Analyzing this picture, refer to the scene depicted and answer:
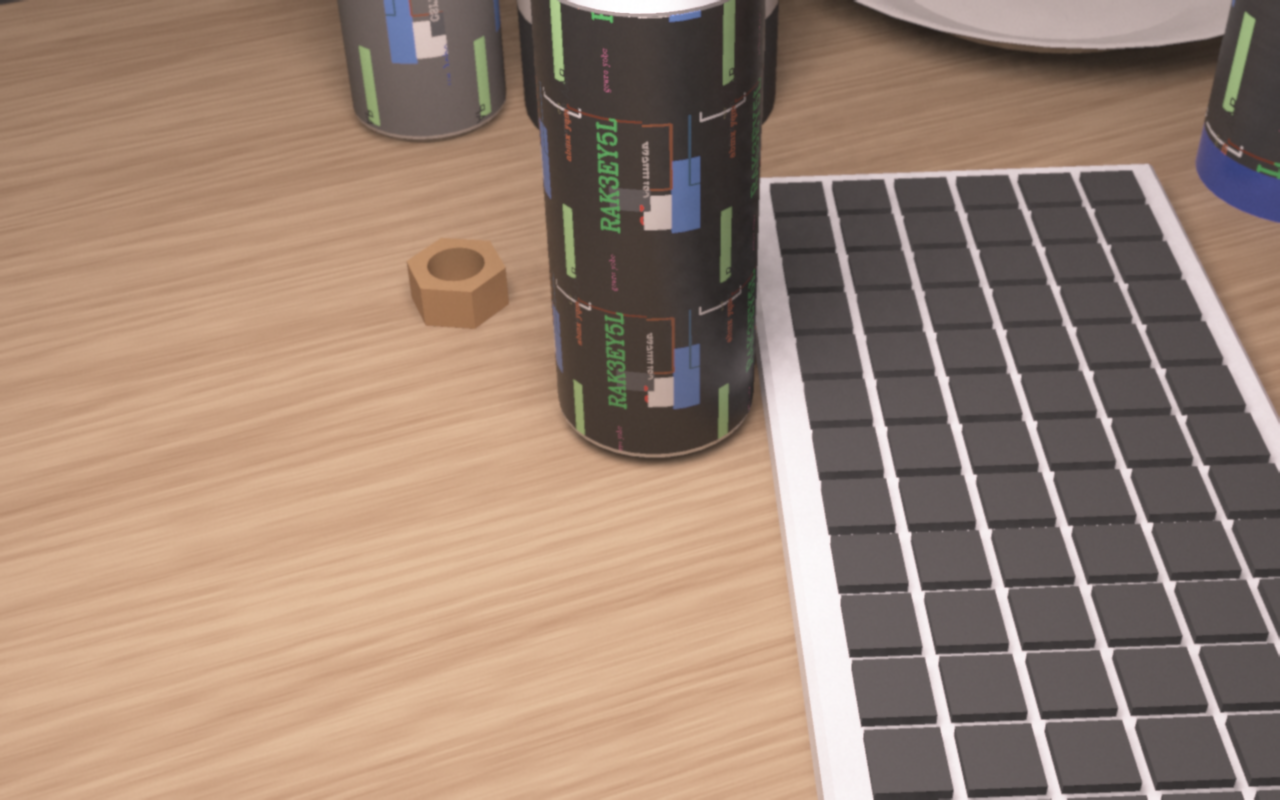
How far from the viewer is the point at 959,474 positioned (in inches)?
15.92

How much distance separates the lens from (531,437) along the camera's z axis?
44.0 cm

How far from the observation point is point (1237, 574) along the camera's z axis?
1.231 ft

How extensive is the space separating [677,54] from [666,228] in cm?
4.5

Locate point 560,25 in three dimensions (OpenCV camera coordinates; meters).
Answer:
(-0.017, -0.081, 0.356)

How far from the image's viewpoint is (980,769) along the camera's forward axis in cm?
33.4

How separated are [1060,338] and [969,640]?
0.372ft

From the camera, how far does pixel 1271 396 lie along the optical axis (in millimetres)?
446

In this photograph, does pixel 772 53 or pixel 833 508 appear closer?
pixel 833 508

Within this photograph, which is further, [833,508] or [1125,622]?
[833,508]

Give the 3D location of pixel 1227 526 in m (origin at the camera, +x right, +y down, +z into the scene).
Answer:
(0.139, 0.030, 0.389)

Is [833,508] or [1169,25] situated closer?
[833,508]

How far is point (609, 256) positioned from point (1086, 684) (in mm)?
144

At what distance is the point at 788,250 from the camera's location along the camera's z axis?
475 mm

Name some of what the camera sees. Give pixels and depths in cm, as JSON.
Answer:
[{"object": "nut", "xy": [458, 283], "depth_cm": 47.1}]

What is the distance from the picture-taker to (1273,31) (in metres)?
0.478

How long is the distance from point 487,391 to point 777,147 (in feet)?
0.501

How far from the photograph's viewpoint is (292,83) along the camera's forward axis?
0.589 m
